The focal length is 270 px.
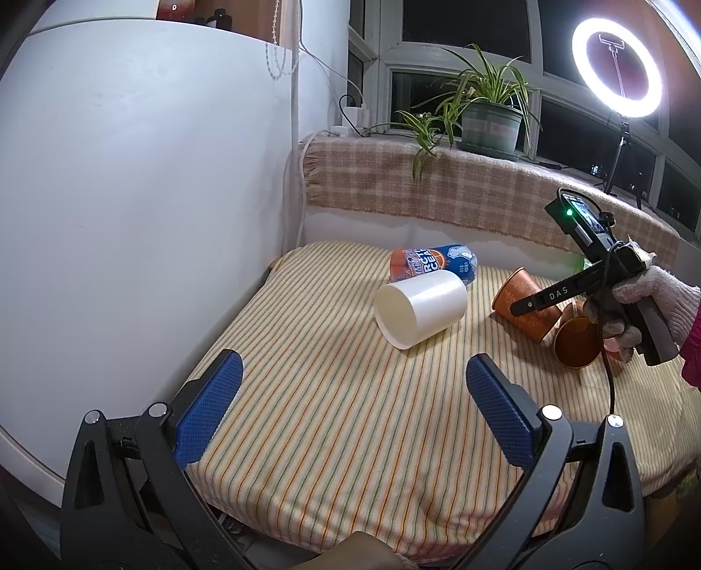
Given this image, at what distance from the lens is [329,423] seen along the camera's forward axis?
0.216 meters

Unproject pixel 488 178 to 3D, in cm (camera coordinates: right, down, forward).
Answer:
(24.1, -17.3, 40.7)

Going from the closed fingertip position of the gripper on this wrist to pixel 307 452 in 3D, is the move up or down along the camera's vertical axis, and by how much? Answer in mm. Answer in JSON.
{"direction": "down", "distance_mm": 111}

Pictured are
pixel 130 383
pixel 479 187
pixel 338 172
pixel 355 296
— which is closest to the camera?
pixel 130 383

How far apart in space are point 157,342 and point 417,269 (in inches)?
13.61

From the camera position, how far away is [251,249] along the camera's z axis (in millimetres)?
435

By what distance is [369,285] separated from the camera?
404 mm

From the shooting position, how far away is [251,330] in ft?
1.036

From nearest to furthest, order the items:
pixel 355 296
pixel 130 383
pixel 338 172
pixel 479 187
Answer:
pixel 130 383, pixel 355 296, pixel 479 187, pixel 338 172

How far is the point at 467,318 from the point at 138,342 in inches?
16.39

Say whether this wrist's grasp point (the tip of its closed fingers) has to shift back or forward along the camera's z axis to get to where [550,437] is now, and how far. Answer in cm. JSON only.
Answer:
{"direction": "back", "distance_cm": 8.0}

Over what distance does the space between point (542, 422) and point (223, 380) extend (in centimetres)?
11.1

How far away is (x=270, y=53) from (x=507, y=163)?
0.452 meters

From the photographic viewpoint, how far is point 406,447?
0.636 ft

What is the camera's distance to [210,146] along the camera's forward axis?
0.288m

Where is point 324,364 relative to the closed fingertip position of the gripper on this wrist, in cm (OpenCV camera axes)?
(-2.8, 5.8, 14.5)

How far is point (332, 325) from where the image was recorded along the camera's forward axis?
328 mm

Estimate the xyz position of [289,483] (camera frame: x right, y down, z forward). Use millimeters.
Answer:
(-48, 162, 163)

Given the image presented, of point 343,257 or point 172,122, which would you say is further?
point 343,257

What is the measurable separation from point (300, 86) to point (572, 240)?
61.6 centimetres

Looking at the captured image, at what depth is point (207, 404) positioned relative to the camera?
0.076 m

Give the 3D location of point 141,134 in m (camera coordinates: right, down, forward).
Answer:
(-0.212, -0.144, 0.181)

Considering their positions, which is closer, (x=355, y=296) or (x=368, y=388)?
(x=368, y=388)

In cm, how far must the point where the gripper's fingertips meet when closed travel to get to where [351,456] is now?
12.7

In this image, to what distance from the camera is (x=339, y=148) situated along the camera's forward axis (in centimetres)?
46.1

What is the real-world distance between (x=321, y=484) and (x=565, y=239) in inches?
21.72
